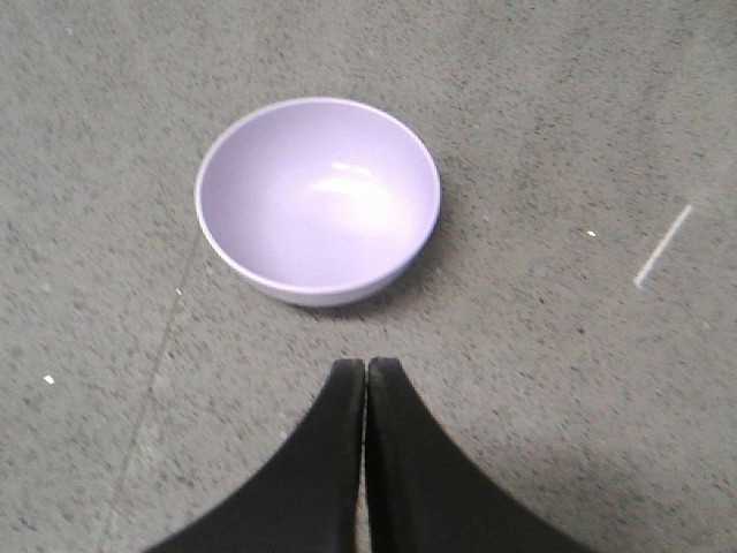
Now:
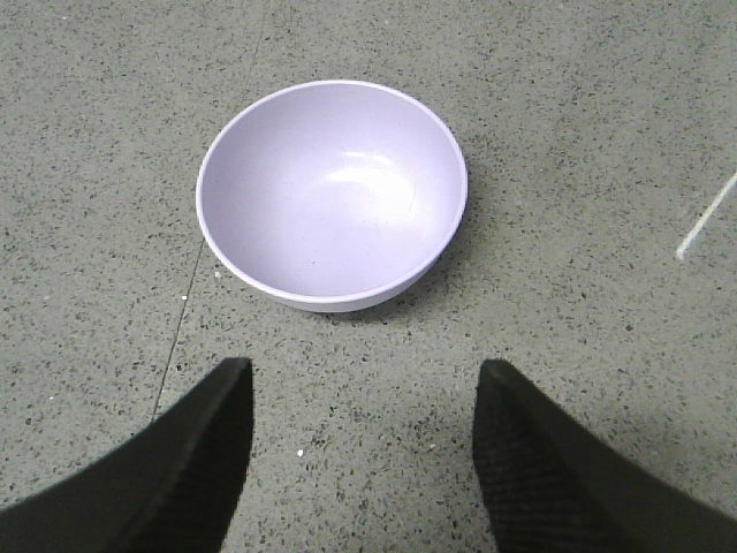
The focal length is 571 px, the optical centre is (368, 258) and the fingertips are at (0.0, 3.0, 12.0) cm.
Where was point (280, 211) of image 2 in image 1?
[271, 214]
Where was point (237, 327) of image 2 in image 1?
[227, 320]
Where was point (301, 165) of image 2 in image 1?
[290, 173]
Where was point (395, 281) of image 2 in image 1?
[372, 278]
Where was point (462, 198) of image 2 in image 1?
[434, 210]
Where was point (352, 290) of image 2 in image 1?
[334, 285]
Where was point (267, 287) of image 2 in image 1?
[258, 277]
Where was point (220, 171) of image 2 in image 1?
[217, 174]
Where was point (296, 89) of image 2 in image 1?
[288, 105]
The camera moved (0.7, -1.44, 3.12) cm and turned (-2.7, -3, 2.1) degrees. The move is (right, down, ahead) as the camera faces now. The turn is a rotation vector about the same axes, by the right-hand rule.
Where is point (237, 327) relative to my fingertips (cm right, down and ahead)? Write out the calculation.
In image 1: (227, 320)
Lens distortion: small
Corrected for the turn = (227, 320) rotated by (2.7, 3, -2.1) degrees = (261, 297)
Shift in y = 297 - 327 = -30 px
Pixels from centre = 297 - 258 = 39 px
Depth = (focal length * move down - pixels from centre * move ahead) / shift = (571 * (-1.44) - 39 * 3.12) / (-30) = (-822.24 - 121.68) / (-30) = -943.92 / (-30) = 31.5 cm
Right of the camera = (x - centre x) * depth / focal length = (237 - 368) * 31.5 / 571 = -7.2 cm
Down from the camera = (y - centre y) * depth / focal length = (327 - 258) * 31.5 / 571 = 3.8 cm
From the fingertips = (right, down, depth) - fingertips = (-7.2, 3.8, 31.5) - (0.0, 3.0, 12.0) = (-7.2, 0.8, 19.5) cm
Is that point where the fingertips would close? no
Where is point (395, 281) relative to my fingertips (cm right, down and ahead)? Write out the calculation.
In image 1: (372, 278)
Lens distortion: small
Corrected for the turn = (372, 278) rotated by (2.7, 3, -2.1) degrees = (402, 250)
Shift in y = 250 - 281 = -31 px
Pixels from centre = 250 - 258 = -8 px
Depth = (focal length * move down - pixels from centre * move ahead) / shift = (571 * (-1.44) - (-8) * 3.12) / (-31) = (-822.24 - (-24.96)) / (-31) = -797.28 / (-31) = 25.7 cm
Right of the camera = (x - centre x) * depth / focal length = (395 - 368) * 25.7 / 571 = 1.2 cm
Down from the camera = (y - centre y) * depth / focal length = (281 - 258) * 25.7 / 571 = 1.0 cm
From the fingertips = (right, down, depth) - fingertips = (1.2, 1.0, 25.7) - (0.0, 3.0, 12.0) = (1.2, -2.0, 13.7) cm
Is that point where the fingertips would close? no
